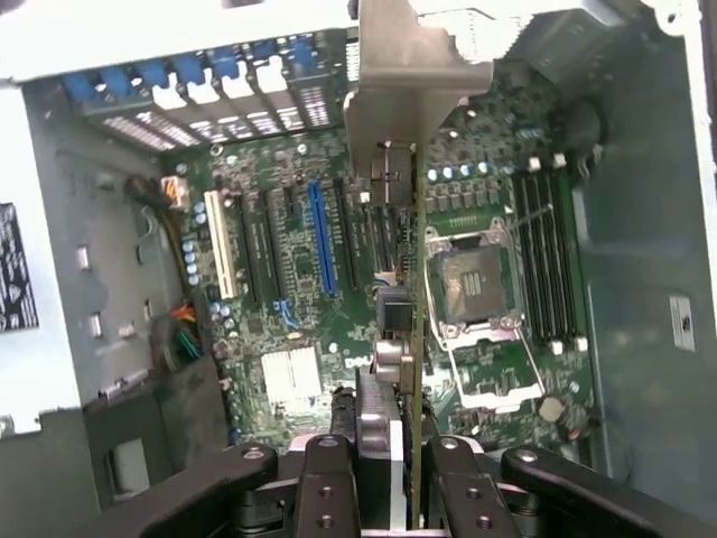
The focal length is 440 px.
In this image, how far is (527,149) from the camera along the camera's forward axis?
356 mm

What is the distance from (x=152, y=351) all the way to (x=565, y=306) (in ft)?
1.045

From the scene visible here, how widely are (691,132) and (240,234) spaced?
0.988 ft

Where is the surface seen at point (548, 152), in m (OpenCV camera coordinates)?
(0.155, -0.098, 0.356)

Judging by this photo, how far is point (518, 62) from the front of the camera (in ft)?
1.063

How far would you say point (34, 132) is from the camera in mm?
220

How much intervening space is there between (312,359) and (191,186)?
17.3 cm

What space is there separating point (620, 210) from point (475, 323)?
0.134 m

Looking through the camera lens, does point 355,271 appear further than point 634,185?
Yes

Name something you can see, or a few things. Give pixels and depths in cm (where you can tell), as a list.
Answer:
- CPU socket [476, 281]: 36.2 cm
- bracket [409, 67]: 8.2 cm
- gpu [417, 337]
- motherboard [281, 281]: 35.9 cm

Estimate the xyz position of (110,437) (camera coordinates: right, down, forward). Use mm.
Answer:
(-130, 86, 230)

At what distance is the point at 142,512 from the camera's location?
3.01 inches

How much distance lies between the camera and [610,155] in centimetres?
30.0

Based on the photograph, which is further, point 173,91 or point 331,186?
point 331,186

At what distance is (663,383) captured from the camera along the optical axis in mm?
275

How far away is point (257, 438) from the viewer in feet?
1.219

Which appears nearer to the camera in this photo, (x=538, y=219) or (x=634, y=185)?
(x=634, y=185)

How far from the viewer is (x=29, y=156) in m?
0.217
